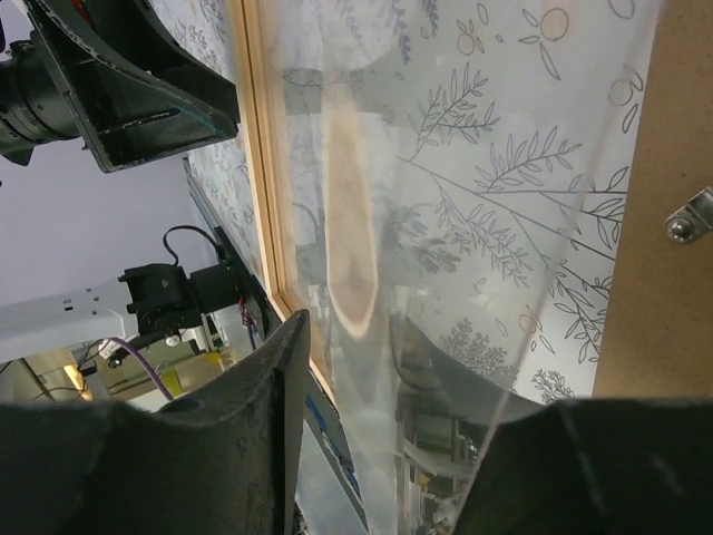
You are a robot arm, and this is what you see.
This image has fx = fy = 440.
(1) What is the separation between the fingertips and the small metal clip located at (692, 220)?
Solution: 9.9 cm
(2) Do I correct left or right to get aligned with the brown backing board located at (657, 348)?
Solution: right
